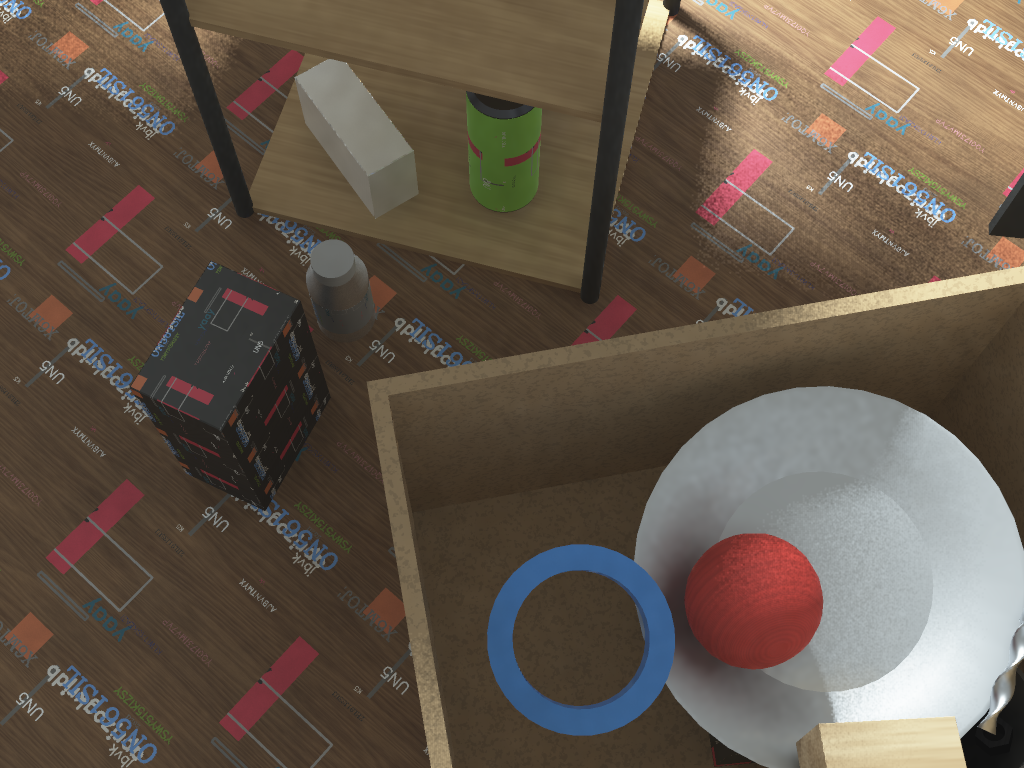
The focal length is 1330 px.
Between the block at (358, 136) and the plate at (872, 550), the one that comes first in depth is the plate.
In the comparison between the box at (235, 384) and point (146, 226), the closer to the camera is the box at (235, 384).
Measured in 3D, the distance from point (634, 337) to the plate at (872, 550) is 19.4 centimetres.
Looking through the camera, point (698, 401) is about 84.3 centimetres away.
The z-distance from the camera to point (522, 718) is 88.2 centimetres.
